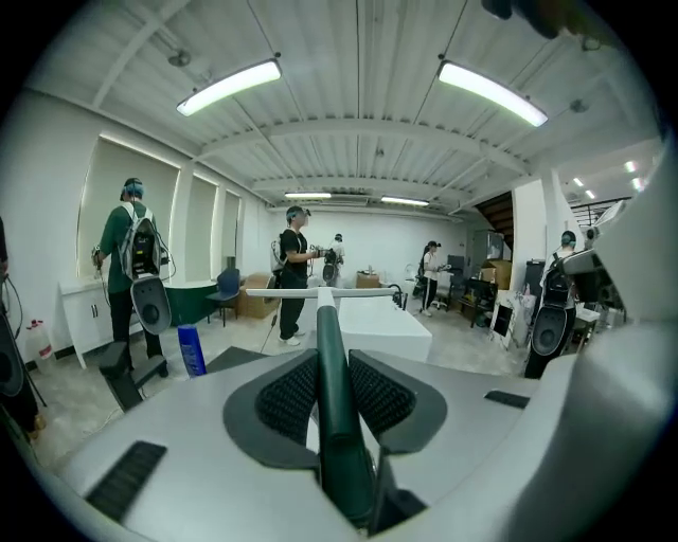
depth at the spot at pixel 244,134 = 1.80m.
the spot at pixel 285,328/the spot at pixel 395,175 farther from lens = The spot at pixel 395,175.
d(the spot at pixel 197,187, the spot at pixel 285,328) = 3.21m.
